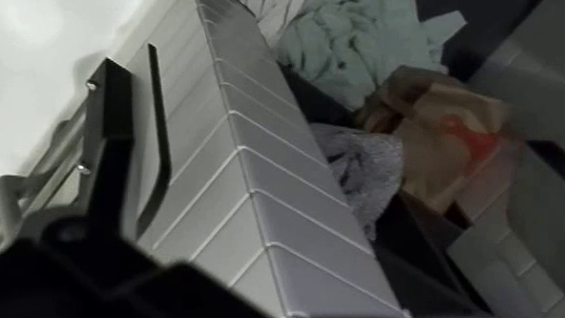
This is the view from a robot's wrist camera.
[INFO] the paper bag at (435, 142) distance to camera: 1.15 m.
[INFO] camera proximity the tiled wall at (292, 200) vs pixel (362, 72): The tiled wall at (292, 200).
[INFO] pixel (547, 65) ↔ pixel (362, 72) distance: 0.33 m.
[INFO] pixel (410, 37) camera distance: 1.32 m.
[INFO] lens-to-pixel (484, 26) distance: 1.38 m.
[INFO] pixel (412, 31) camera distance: 1.32 m.
